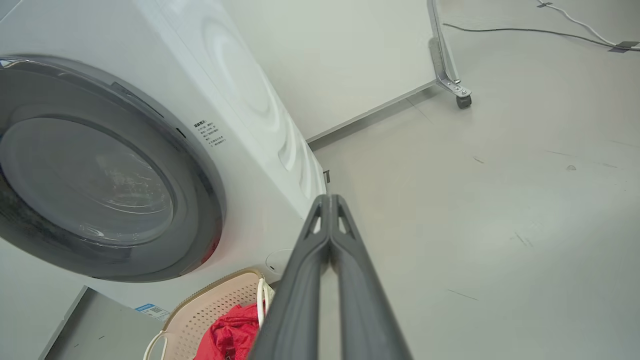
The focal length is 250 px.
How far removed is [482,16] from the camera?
3.902ft

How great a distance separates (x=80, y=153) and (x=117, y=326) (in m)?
0.805

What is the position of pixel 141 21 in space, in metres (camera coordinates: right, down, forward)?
(-0.231, -0.233, 0.304)

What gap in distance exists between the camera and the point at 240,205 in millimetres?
471

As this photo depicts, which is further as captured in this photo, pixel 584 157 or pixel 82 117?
pixel 584 157

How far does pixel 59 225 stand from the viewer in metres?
0.478

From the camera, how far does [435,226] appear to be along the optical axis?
53.6cm

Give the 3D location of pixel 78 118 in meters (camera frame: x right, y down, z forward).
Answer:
(-0.353, -0.119, 0.342)

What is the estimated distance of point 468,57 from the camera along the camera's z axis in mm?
990

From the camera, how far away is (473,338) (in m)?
0.368

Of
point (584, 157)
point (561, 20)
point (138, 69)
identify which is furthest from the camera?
point (561, 20)

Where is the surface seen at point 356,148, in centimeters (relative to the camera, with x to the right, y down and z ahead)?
(14.4, -19.7, 93.7)

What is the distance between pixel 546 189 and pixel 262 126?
1.923ft

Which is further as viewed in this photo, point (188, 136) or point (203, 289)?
point (203, 289)

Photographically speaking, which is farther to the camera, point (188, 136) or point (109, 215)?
point (109, 215)

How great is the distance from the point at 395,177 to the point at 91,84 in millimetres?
673

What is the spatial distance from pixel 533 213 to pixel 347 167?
549 millimetres

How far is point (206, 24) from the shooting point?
464 mm

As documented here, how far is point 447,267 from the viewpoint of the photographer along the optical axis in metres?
0.463

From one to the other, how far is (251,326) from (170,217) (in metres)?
0.282

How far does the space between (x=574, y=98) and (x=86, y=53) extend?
96.7cm

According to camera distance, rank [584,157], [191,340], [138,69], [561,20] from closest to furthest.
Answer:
[138,69] → [584,157] → [191,340] → [561,20]

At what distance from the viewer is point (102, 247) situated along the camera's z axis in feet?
1.701
